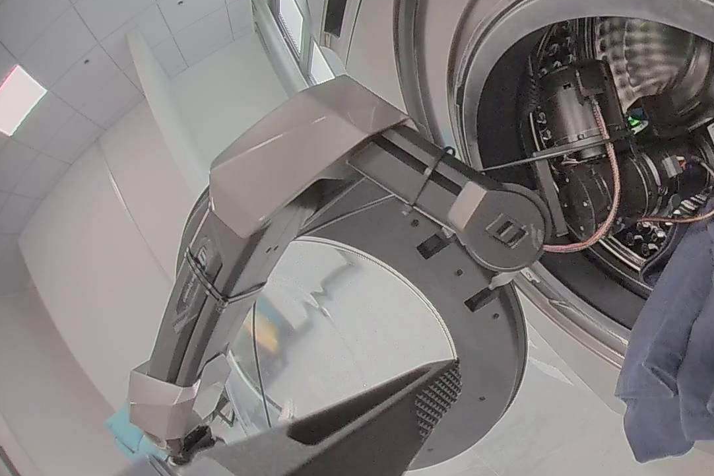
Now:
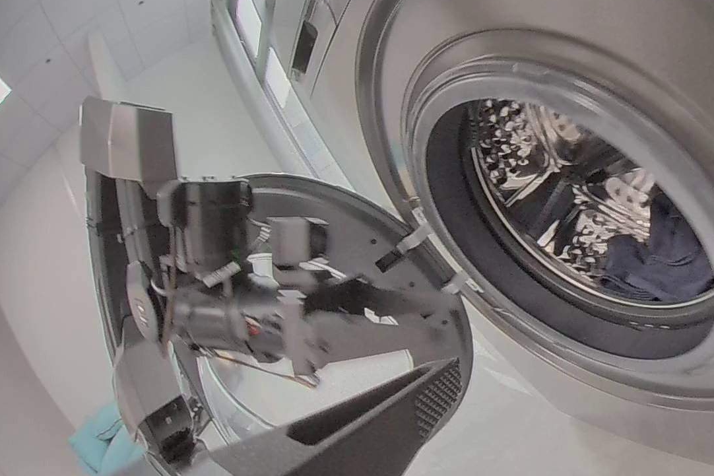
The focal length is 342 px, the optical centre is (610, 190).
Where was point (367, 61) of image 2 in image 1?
[409, 3]
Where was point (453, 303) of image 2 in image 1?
[505, 294]
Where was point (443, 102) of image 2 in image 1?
[505, 35]
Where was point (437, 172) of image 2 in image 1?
[489, 139]
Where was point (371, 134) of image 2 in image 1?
[414, 97]
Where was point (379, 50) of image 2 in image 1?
out of view
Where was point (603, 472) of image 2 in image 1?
out of view
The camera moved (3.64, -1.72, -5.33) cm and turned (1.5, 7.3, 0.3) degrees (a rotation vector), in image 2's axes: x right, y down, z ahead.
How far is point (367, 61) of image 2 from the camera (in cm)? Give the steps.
Match in image 1: (409, 3)
Lens distortion: too large to triangulate
Depth by eye ~ 23.3 cm
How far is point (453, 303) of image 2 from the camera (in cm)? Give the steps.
Match in image 1: (505, 294)
Lens distortion: too large to triangulate
Depth by eye ~ 39.0 cm
